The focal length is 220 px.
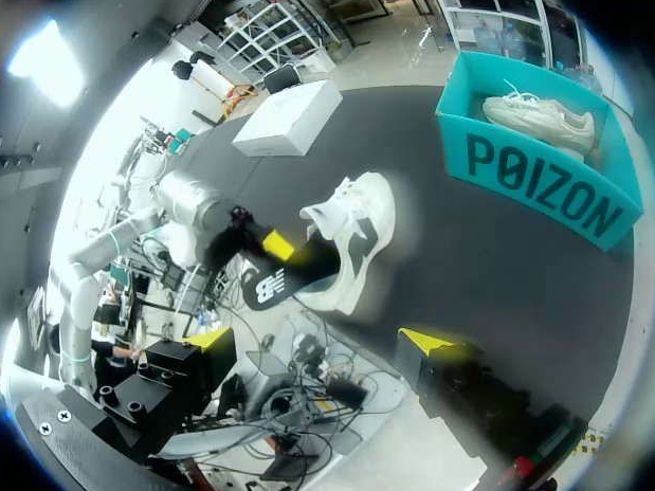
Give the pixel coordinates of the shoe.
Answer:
[358,221]

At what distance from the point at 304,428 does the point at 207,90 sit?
5644 mm

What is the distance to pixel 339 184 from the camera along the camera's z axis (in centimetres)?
53.3

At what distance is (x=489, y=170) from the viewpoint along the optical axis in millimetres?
295

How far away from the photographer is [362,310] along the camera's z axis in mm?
395

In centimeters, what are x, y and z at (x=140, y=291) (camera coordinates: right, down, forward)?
(-387.3, 93.1, 335.9)

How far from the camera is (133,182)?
2828mm

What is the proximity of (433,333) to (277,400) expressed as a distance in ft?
3.41

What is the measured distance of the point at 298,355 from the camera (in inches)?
43.27

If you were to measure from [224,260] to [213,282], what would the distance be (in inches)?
74.20

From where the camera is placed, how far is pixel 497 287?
28.1cm

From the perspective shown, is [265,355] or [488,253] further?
[265,355]

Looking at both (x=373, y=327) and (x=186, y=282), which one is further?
(x=186, y=282)

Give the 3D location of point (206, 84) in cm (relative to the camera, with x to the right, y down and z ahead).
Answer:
(-257.3, -356.1, 339.4)

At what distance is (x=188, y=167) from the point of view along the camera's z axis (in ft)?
4.88

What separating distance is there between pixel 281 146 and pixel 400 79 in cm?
202.3

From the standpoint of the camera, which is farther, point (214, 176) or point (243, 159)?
point (214, 176)

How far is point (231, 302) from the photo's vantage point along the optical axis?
5.760 ft
